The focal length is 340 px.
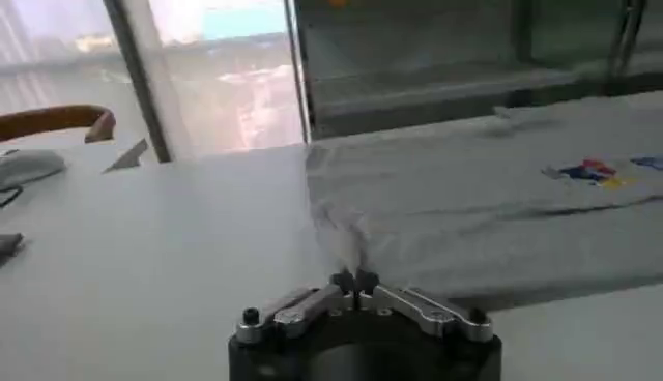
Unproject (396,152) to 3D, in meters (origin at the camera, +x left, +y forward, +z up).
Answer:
(-0.083, 0.449, 0.055)

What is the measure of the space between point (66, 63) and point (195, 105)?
21.46 inches

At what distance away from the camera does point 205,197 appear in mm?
406

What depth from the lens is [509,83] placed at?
111.2cm

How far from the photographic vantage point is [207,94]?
5.156 ft

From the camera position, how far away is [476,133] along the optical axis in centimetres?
48.9

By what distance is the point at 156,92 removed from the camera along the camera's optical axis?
5.073 ft

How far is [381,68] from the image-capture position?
140.8 centimetres

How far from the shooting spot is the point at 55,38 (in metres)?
1.43

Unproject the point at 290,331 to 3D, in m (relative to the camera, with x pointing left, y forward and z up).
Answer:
(0.016, 0.131, -0.052)

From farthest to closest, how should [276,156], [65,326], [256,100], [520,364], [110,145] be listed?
[256,100]
[110,145]
[276,156]
[65,326]
[520,364]

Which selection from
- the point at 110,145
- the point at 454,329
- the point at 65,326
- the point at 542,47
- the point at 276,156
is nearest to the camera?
the point at 454,329

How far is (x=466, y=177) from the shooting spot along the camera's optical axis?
1.190ft

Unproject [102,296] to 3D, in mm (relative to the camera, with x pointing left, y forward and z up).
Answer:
(179, 262, -79)

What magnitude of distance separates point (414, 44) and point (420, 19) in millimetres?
91

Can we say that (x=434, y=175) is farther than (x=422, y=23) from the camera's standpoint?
No

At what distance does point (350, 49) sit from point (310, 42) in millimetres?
162

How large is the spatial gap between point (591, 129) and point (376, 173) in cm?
32.4

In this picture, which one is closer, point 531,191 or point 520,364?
point 520,364

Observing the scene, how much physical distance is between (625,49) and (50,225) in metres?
1.44

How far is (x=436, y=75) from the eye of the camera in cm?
127.2

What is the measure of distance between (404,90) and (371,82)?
0.19 m

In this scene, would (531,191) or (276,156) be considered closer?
(531,191)
